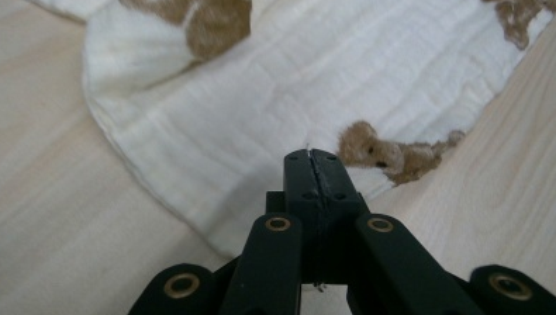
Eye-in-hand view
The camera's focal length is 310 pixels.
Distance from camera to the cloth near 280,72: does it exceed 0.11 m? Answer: Yes.
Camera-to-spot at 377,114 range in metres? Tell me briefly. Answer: Roughly 0.15 m from the viewpoint.
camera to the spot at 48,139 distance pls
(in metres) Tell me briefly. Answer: 0.12 m from the camera.
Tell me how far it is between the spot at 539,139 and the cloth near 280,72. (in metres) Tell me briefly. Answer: I'd say 0.14 m.
